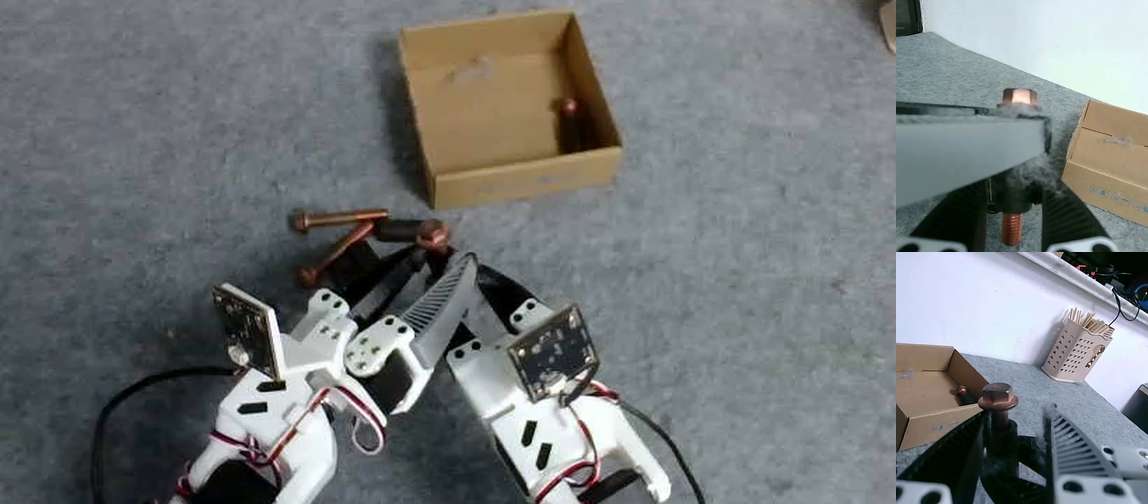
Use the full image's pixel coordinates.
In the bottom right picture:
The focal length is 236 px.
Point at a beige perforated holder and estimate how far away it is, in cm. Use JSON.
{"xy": [1075, 355], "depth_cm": 64.9}
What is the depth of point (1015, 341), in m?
0.608
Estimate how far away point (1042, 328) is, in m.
0.628
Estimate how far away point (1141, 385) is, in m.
1.131
